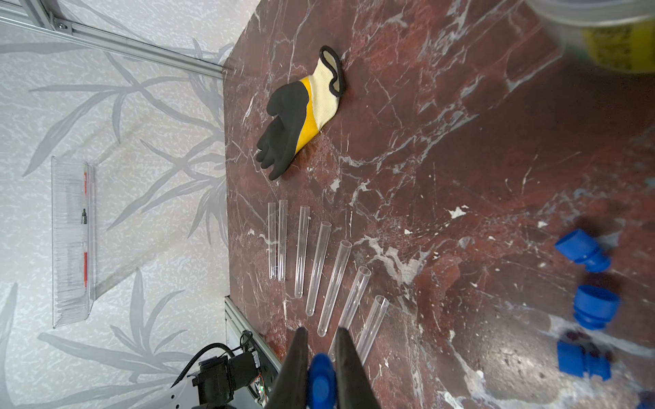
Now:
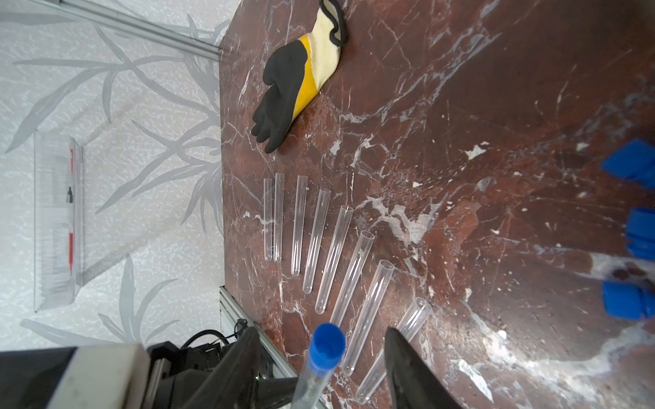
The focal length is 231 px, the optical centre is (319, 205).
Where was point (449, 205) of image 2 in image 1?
[436, 255]
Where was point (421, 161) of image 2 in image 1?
[411, 212]
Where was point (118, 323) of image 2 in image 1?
[129, 334]
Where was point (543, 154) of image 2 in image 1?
[512, 225]
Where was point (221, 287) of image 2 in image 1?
[226, 297]
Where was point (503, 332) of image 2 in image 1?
[480, 372]
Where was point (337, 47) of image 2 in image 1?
[336, 97]
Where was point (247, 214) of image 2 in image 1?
[251, 231]
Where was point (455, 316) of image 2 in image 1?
[441, 353]
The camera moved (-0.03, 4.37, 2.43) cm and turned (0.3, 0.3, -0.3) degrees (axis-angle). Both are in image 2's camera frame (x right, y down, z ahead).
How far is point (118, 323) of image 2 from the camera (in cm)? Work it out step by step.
Match in image 1: (129, 334)
Lens distortion: small, but non-square pixels can throw off triangulation
Depth: about 63.9 cm
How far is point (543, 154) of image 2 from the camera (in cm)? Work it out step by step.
Match in image 1: (512, 225)
Lens distortion: small
With the camera's turn undone = (512, 225) rotated by (-0.3, -0.3, 0.3) degrees = (510, 227)
Parallax in y = 227 - 154 = 73 px
Pixels from centre = 227 - 205 = 22 px
Depth = (focal length * move down - pixels from centre * move ahead) / parallax = (231 * 4.37 - 22 * 2.43) / 73 = (1009.47 - 53.46) / 73 = 956.01 / 73 = 13.1 cm
